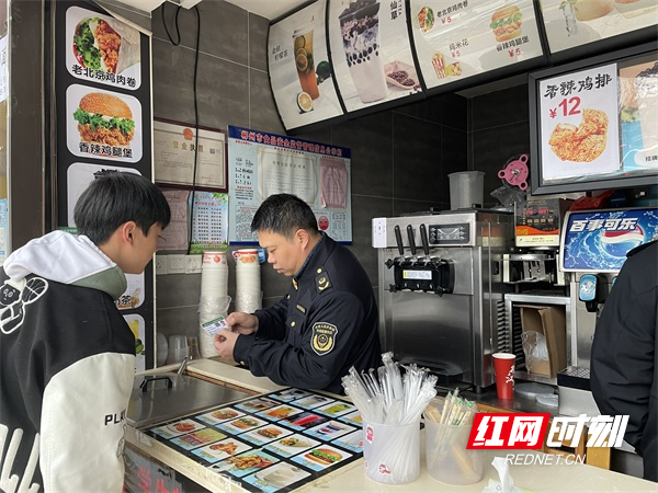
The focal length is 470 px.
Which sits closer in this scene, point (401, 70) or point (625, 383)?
point (625, 383)

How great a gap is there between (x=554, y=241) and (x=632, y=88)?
30.1 inches

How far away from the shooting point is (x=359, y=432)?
52.9 inches

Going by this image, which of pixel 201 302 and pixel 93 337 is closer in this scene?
pixel 93 337

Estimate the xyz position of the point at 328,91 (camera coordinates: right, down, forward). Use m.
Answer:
(0.00, -0.99, 3.00)

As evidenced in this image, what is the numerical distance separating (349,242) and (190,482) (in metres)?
2.53

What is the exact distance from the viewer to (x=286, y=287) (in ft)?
11.0

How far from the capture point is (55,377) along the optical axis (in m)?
0.98

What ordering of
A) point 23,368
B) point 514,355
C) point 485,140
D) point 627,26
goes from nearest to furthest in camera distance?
1. point 23,368
2. point 627,26
3. point 514,355
4. point 485,140

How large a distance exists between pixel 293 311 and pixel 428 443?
1.05 meters

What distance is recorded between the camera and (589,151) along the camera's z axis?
2.01 meters

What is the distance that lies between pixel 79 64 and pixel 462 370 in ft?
8.29

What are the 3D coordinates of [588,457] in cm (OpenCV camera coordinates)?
(109, 89, 197)

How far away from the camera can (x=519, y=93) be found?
4.49m

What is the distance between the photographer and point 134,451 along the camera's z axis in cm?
151

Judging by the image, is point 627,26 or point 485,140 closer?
point 627,26

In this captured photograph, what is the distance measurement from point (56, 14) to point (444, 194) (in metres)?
3.53

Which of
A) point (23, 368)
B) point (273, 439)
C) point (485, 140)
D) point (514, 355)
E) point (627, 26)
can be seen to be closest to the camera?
point (23, 368)

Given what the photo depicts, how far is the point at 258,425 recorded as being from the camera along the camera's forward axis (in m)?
1.41

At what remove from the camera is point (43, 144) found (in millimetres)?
2182

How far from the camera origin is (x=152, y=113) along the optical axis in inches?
103

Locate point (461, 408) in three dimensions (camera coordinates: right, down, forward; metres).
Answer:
(0.30, 0.37, 1.06)

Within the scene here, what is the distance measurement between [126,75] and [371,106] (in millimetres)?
1359
